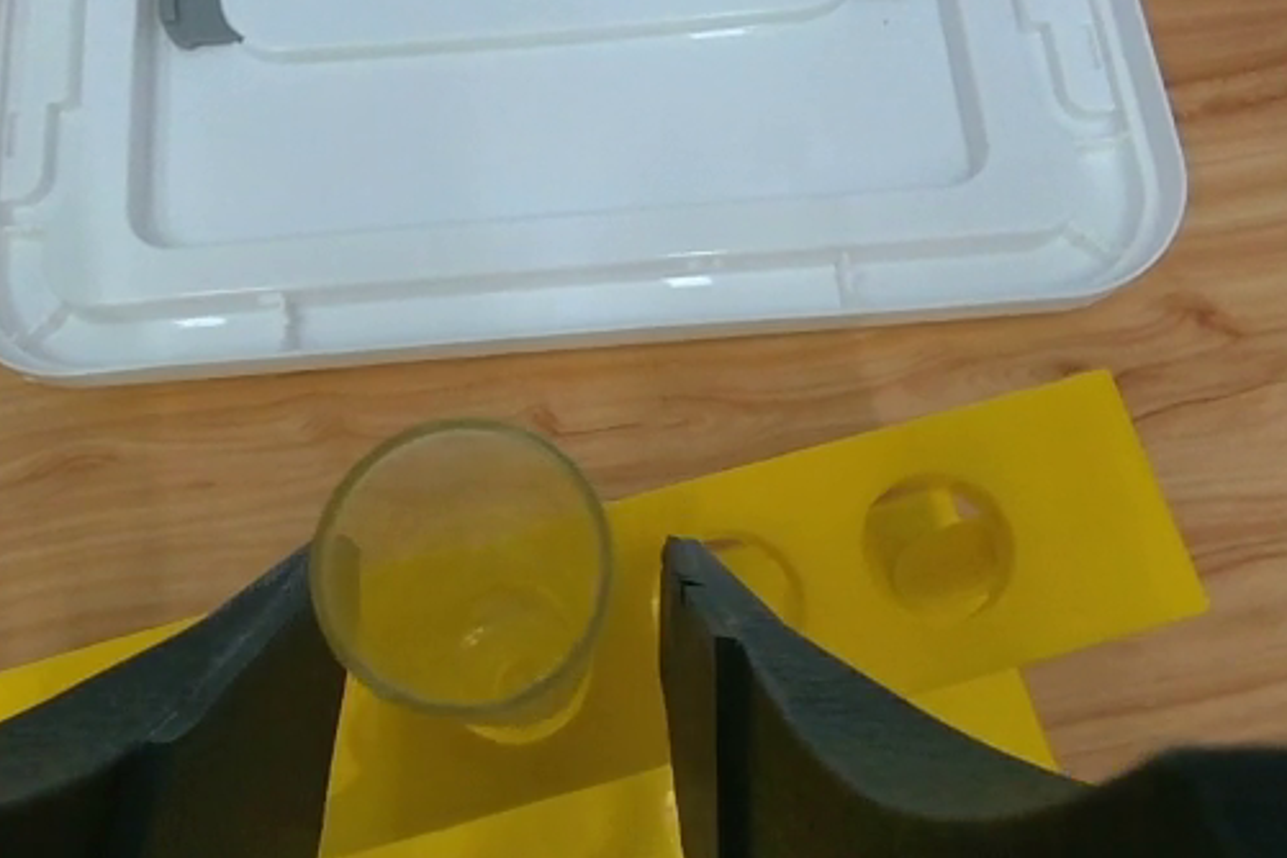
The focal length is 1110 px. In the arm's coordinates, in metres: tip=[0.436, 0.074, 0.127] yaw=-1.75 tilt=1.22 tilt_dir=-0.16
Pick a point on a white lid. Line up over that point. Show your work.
White lid: at (561, 122)
Spot straight below the gripper: (544, 671)
Error right in the picture ≈ 0.004 m
Error up in the picture ≈ 0.136 m
Picture right, in the arm's axes = (cos(yaw), sin(yaw)) = (cos(-1.75), sin(-1.75)) = (-0.178, -0.984)
Picture up, in the arm's axes = (-sin(yaw), cos(yaw)) = (0.984, -0.178)
Move = error right * picture right + error up * picture up = 0.004 * (-0.178, -0.984) + 0.136 * (0.984, -0.178) = (0.133, -0.028) m
Target = tip + move = (0.436, 0.074) + (0.133, -0.028) = (0.569, 0.046) m
Distance to move = sqrt(0.133^2 + (-0.028)^2) = 0.136 m
Lined up before moving (within 0.02 m)? 0.136 >= 0.02, so no
